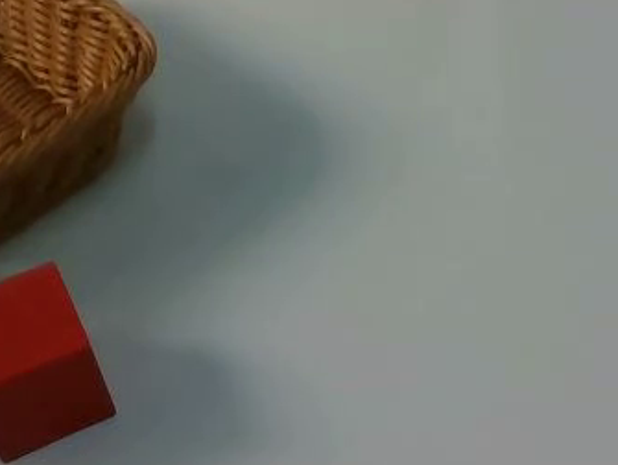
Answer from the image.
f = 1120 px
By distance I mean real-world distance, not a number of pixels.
The distance separating pixel (482,50) and pixel (589,178) is roughly 10.6 cm.
The distance from pixel (478,438) to pixel (585,238) is 11.6 cm.
Along the camera's viewing axis, pixel (589,178) is 53.0 cm out.
From the viewpoint of this photo, pixel (585,238) is 50.5 cm away.
